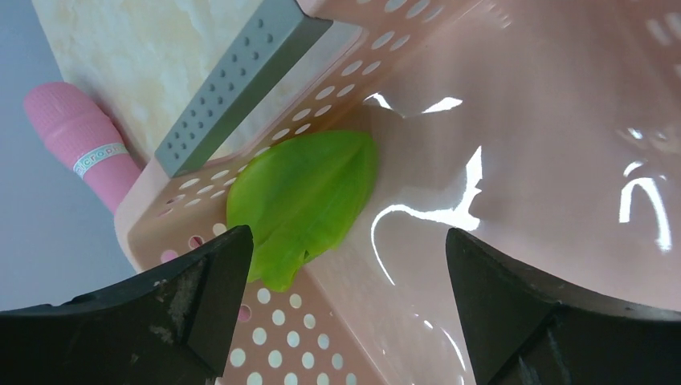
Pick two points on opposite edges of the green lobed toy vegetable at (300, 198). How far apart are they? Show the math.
Actual size ≈ 5.4 cm
Edges: (262, 154), (339, 243)
Size in pixels = √((339 − 262)² + (243 − 154)²) = 118 px
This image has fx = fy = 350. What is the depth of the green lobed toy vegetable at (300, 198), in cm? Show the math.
Distance from the camera = focal length × actual size / size in pixels = 350 × 5.4 / 118 = 16.0 cm
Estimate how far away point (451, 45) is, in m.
0.14
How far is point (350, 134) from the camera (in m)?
0.15
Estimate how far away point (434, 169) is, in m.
0.16
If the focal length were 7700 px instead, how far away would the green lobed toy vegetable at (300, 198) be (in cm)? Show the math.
Distance from the camera = focal length × actual size / size in pixels = 7700 × 5.4 / 118 = 352.4 cm
